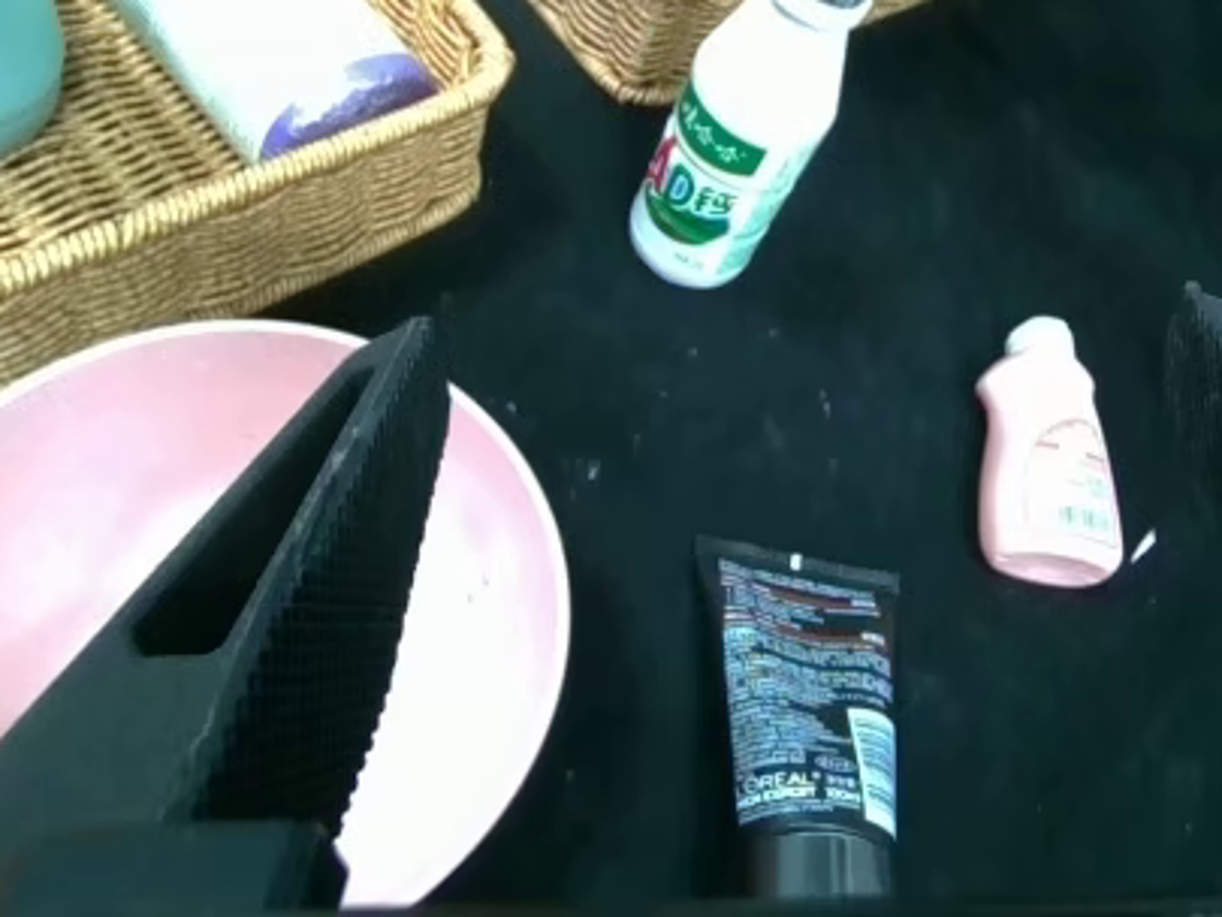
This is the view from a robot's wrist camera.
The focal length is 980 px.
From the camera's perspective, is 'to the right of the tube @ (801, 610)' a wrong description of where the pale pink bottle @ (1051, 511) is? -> no
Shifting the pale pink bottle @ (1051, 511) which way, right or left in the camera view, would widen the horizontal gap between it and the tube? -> right
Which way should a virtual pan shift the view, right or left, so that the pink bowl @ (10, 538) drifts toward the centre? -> left
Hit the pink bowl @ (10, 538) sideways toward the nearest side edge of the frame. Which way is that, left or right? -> left
